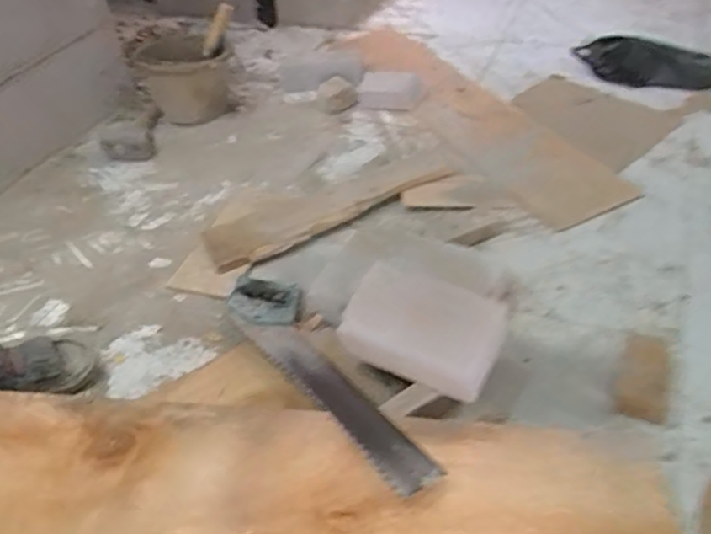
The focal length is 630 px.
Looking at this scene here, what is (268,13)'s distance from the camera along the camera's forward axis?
6.176 ft

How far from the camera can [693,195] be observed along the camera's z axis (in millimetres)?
1173

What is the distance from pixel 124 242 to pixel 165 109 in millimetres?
426

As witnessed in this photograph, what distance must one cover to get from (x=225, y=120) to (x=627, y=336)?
3.428 ft

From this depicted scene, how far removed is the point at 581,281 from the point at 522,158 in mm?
413

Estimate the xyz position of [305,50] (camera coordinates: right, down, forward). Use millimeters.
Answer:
(-143, -611, 1787)

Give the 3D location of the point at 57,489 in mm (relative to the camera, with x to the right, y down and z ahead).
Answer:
(-355, 265, 759)

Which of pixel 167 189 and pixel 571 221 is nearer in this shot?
pixel 571 221

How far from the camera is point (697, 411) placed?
2.710 feet

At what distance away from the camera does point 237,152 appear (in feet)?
4.792

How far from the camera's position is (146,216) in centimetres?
127.6

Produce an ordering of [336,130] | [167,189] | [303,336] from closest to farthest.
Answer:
[303,336], [167,189], [336,130]

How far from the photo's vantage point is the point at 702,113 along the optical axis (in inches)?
54.72

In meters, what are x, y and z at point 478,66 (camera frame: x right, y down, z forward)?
(0.317, -0.515, 1.617)

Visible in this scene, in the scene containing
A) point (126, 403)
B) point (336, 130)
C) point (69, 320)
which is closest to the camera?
point (126, 403)

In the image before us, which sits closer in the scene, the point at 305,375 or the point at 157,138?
the point at 305,375

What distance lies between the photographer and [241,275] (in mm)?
1102

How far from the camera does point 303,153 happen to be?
4.753 feet

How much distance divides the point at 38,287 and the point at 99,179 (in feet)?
1.089

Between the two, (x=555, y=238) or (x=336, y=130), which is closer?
(x=555, y=238)

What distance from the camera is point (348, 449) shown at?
30.15 inches

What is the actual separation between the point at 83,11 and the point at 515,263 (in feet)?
3.810

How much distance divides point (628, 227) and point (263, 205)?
2.245ft
